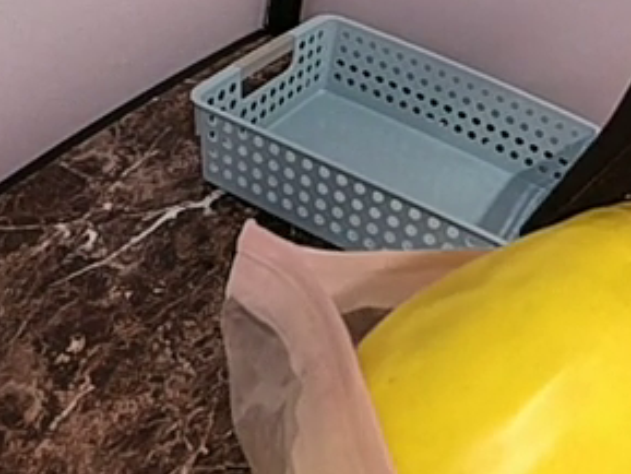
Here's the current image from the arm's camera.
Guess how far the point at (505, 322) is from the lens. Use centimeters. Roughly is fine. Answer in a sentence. The point at (505, 322) lies at roughly 11 cm from the camera.
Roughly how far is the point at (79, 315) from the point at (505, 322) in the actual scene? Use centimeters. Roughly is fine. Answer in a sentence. The distance of the point at (79, 315) from the point at (505, 322) is about 45 cm.
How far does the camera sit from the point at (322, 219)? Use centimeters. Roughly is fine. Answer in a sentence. Seen from the camera, the point at (322, 219) lies at a depth of 58 cm.
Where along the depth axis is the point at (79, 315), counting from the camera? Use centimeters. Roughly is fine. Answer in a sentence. The point at (79, 315) lies at roughly 51 cm from the camera.
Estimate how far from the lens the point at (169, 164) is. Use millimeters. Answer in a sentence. The point at (169, 164) appears at a camera distance of 648 mm.
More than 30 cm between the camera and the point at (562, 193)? no
